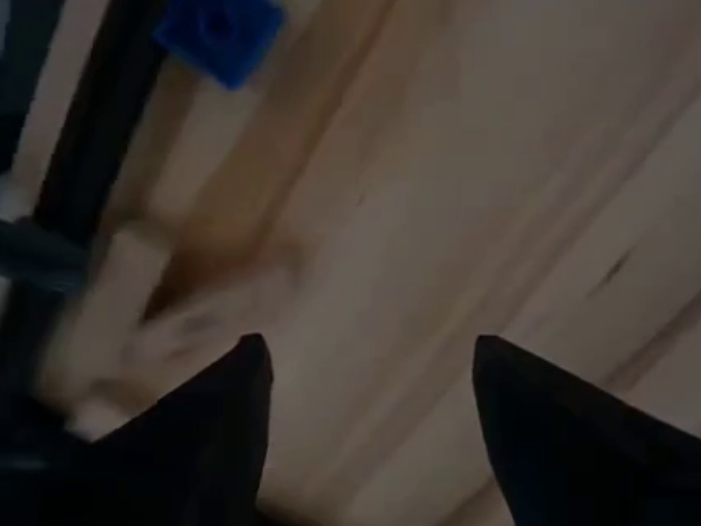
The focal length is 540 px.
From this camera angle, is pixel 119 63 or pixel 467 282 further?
pixel 467 282

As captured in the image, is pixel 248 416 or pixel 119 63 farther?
pixel 119 63

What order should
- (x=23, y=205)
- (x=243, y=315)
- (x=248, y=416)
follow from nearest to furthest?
1. (x=248, y=416)
2. (x=23, y=205)
3. (x=243, y=315)

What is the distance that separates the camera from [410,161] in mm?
215

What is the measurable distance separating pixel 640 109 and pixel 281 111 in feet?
0.445

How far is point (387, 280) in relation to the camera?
0.235 m

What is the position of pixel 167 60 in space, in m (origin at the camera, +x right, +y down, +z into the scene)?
(-0.070, -0.077, 0.202)

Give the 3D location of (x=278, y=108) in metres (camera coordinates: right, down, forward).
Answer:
(-0.028, -0.060, 0.208)

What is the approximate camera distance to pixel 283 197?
0.729 ft

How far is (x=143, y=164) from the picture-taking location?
21.8 cm

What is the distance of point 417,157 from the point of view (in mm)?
214

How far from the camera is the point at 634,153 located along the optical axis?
21.0cm

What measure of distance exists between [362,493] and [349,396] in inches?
2.52

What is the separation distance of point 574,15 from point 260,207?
5.42 inches

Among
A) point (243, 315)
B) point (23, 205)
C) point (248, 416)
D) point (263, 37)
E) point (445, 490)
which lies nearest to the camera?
point (248, 416)

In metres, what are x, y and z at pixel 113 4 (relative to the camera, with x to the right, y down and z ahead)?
(-0.081, -0.088, 0.179)

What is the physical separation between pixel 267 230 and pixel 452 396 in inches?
4.66

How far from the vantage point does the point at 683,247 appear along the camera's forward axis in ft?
0.736

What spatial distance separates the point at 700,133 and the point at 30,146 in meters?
0.257

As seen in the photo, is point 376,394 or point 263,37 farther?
point 376,394

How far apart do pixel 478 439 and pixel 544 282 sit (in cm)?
8.9

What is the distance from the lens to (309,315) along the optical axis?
0.798ft

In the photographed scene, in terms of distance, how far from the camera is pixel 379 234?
0.744 feet
